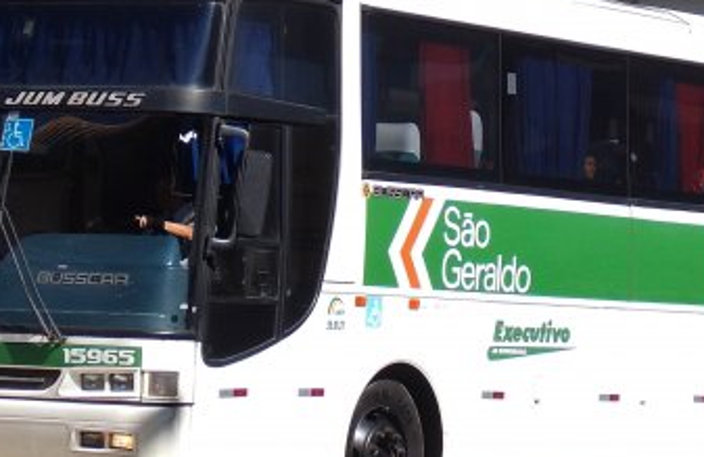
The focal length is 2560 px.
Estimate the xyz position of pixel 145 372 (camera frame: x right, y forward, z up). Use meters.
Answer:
(-1.17, 14.60, -0.82)

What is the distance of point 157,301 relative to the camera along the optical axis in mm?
14658

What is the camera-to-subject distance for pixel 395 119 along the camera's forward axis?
16.2 metres

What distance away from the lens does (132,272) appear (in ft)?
48.4

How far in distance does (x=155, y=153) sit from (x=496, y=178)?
120 inches

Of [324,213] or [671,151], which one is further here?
[671,151]

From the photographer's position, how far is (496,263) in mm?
17121

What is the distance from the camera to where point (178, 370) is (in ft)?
47.9

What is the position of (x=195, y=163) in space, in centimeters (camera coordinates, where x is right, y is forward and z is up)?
(-91, 1486, 37)

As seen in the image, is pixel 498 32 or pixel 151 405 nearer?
pixel 151 405

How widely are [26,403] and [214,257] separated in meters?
1.37

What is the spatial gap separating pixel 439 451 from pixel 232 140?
2853 mm

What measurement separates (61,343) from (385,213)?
7.82 feet

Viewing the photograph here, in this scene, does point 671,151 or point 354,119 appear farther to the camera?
point 671,151

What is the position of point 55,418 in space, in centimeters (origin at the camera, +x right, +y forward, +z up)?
(-170, 1472, -109)

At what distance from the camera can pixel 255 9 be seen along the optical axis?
50.3 ft

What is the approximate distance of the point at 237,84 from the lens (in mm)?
15092

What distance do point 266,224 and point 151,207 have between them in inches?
31.1

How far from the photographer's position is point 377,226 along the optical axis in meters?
16.0

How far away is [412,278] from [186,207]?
6.93 feet

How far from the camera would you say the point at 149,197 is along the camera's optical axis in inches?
584
